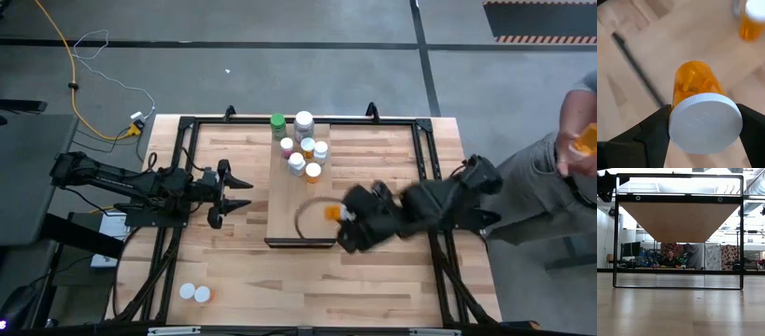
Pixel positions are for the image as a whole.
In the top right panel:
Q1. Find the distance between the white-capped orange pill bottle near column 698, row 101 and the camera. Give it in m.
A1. 0.080 meters.

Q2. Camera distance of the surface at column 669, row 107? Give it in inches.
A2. 3.9 inches.

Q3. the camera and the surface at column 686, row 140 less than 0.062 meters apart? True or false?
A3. False.

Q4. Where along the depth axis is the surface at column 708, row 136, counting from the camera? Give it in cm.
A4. 8.8 centimeters.

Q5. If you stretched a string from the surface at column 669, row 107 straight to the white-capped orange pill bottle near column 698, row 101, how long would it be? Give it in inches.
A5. 1.1 inches.

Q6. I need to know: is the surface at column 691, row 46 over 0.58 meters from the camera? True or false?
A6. False.

